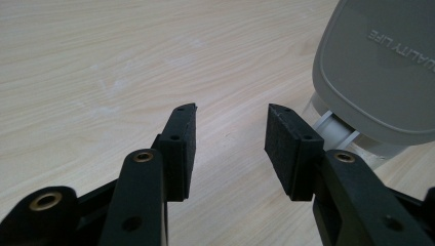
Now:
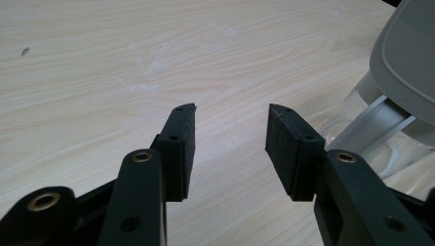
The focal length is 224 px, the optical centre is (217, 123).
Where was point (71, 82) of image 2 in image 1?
[27, 111]
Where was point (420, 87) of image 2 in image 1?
[358, 103]
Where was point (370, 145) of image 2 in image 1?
hidden
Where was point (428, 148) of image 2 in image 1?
[380, 157]
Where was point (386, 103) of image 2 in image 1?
[333, 117]
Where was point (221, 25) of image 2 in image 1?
[187, 37]
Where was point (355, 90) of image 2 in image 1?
[310, 102]
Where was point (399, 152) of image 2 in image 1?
hidden
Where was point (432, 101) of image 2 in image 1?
[370, 117]
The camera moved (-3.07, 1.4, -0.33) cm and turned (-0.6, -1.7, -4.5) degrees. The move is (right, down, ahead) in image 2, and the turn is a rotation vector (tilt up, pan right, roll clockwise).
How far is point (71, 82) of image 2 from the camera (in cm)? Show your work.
Same point in image 1: (27, 111)
Lens distortion: small
With the camera's turn undone = (27, 111) rotated by (0.6, 1.7, 4.5) degrees = (40, 95)
Disparity in x = 40 - 71 = -31 px
Pixels from centre = 40 - 217 = -177 px
Depth = (focal length * move right - pixels from centre * move ahead) / disparity = (224 * (-3.07) - (-177) * (-0.33)) / (-31) = (-687.68 - 58.41) / (-31) = -746.09 / (-31) = 24.1 cm
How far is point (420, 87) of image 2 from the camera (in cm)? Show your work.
Same point in image 1: (358, 103)
Lens distortion: small
With the camera's turn undone = (358, 103) rotated by (0.6, 1.7, 4.5) degrees = (369, 112)
Disparity in x = 369 - 420 = -51 px
Pixels from centre = 369 - 217 = 152 px
Depth = (focal length * move right - pixels from centre * move ahead) / disparity = (224 * (-3.07) - 152 * (-0.33)) / (-51) = (-687.68 - (-50.16)) / (-51) = -637.52 / (-51) = 12.5 cm
